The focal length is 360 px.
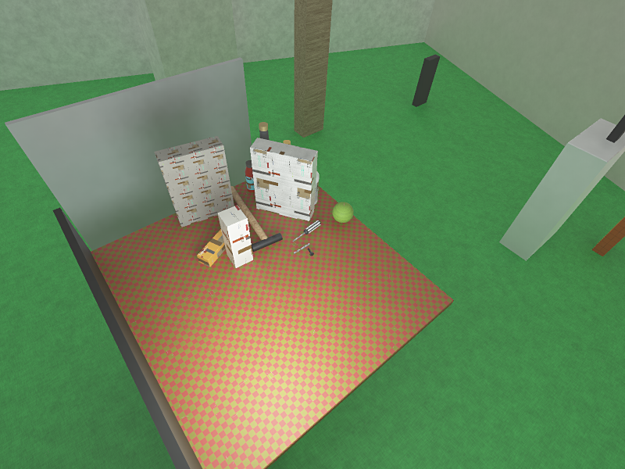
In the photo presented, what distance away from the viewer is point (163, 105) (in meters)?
1.389

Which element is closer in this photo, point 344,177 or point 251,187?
point 251,187

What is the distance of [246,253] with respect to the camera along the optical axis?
1149 millimetres

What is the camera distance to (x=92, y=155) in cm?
133.5

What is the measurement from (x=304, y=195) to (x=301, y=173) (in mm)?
97

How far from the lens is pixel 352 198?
8.586 feet

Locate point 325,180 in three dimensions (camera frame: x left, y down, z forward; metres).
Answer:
(-0.099, -0.417, 2.736)

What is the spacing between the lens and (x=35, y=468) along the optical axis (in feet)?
4.833

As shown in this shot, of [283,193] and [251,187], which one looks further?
[251,187]

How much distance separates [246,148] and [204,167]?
0.684 meters

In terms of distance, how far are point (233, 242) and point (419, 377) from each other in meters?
1.255

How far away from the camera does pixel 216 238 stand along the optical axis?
3.929 ft

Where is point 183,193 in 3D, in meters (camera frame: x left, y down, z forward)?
(0.427, -0.135, 1.176)

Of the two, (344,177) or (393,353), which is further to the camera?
(344,177)

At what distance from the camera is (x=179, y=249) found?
47.59 inches

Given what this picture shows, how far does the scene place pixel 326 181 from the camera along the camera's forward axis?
2.725 meters

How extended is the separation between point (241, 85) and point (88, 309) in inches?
57.35
